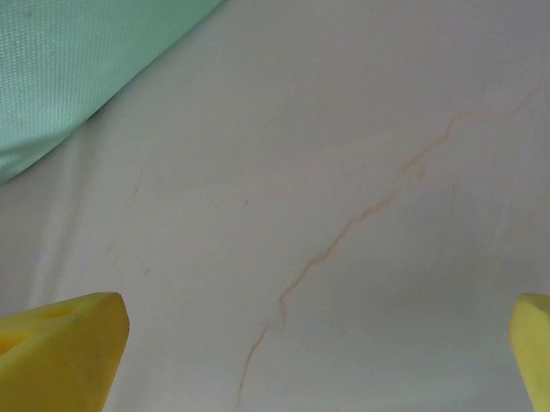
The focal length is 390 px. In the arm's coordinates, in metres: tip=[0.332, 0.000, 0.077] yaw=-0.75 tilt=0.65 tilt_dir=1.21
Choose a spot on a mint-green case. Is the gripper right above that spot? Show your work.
Mint-green case: pixel (92, 9)
Going straight down, the gripper lands at: (360, 281)
Gap right in the image ≈ -0.095 m
Gap up in the image ≈ 0.103 m
Image right, in the arm's axes = (cos(yaw), sin(yaw)) = (cos(-0.75), sin(-0.75)) = (0.732, -0.682)
Image up, in the arm's axes = (-sin(yaw), cos(yaw)) = (0.682, 0.732)
Move = gap right × image right + gap up × image up = -0.095 × (0.732, -0.682) + 0.103 × (0.682, 0.732) = (0.001, 0.140) m
New position = tip + move = (0.332, 0.000) + (0.001, 0.140) = (0.333, 0.140) m
Distance to move = √(0.001² + 0.140²) = 0.140 m
Lined up (within 0.02 m)? 0.140 ≥ 0.02, so no
